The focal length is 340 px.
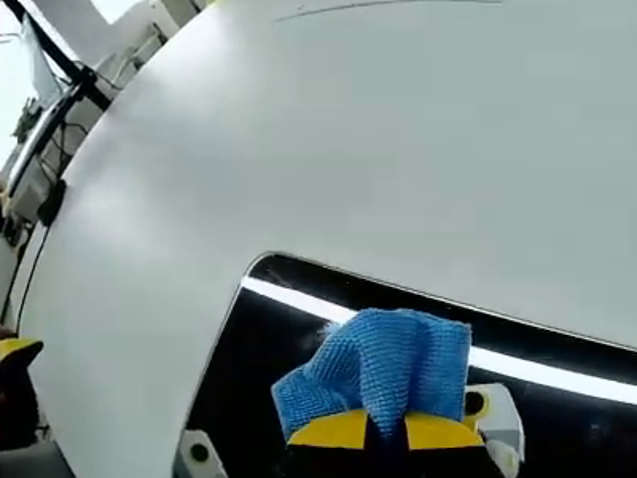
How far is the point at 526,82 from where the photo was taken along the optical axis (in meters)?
0.18

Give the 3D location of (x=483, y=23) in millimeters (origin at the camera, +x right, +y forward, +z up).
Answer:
(143, 238, 208)

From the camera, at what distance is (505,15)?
236 millimetres

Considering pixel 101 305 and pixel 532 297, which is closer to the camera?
pixel 532 297

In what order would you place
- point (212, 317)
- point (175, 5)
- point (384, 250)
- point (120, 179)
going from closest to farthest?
point (384, 250) → point (212, 317) → point (120, 179) → point (175, 5)

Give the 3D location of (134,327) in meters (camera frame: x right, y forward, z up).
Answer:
(-0.144, 0.224, -0.064)

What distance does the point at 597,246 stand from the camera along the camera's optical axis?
12.0cm

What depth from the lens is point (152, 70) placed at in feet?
1.91

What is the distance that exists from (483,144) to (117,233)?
0.33 meters

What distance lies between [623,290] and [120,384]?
1.058 feet

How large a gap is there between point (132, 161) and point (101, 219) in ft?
0.26

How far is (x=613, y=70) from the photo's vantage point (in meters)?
0.16

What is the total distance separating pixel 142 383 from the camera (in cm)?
19.7

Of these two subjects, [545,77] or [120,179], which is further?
[120,179]

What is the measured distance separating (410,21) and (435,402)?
33.3 centimetres

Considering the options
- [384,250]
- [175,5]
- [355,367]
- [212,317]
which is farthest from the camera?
[175,5]

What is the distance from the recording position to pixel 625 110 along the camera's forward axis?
14.2 cm

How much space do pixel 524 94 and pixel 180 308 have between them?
0.27 meters

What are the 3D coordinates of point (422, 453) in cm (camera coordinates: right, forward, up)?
(2.6, 7.3, -5.7)

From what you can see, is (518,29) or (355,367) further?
(518,29)

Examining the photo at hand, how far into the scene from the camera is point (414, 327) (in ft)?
0.36

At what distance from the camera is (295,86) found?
0.924 feet

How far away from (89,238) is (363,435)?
38.2cm
